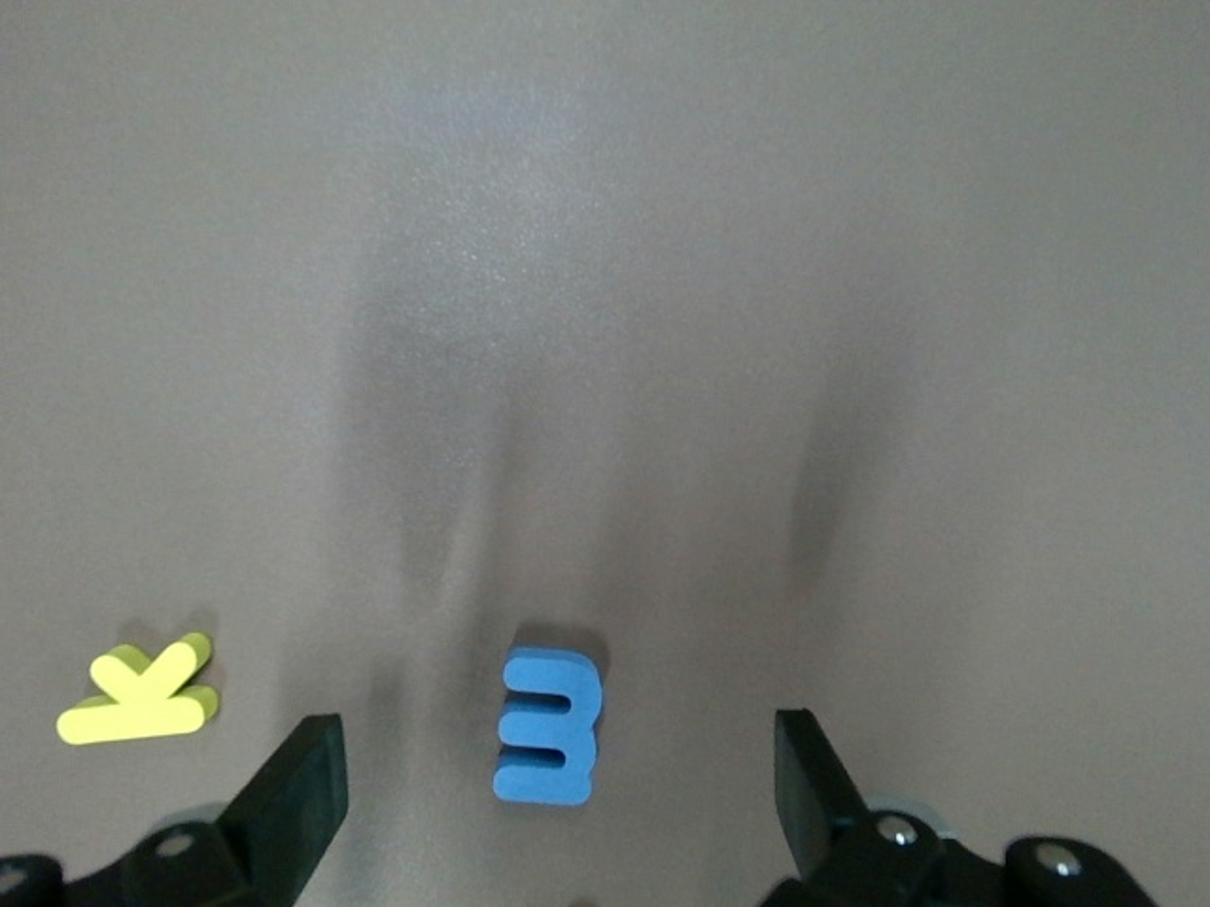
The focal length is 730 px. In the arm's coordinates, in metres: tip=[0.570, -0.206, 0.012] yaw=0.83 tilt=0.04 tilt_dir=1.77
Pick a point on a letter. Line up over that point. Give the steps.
Letter: pixel (553, 728)
Spot straight below the gripper: (562, 702)
Error right in the image ≈ -0.002 m
Error up in the image ≈ -0.006 m
Image right, in the arm's axes = (cos(yaw), sin(yaw)) = (cos(0.83), sin(0.83)) = (0.675, 0.738)
Image up, in the arm's axes = (-sin(yaw), cos(yaw)) = (-0.738, 0.675)
Move = error right × image right + error up × image up = -0.002 × (0.675, 0.738) + (-0.006) × (-0.738, 0.675) = (0.003, -0.006) m
New position = tip + move = (0.570, -0.206) + (0.003, -0.006) = (0.573, -0.212) m
Length of the move = √(0.003² + (-0.006)²) = 0.007 m
Lined up already (within 0.02 m)? 0.007 < 0.02, so yes
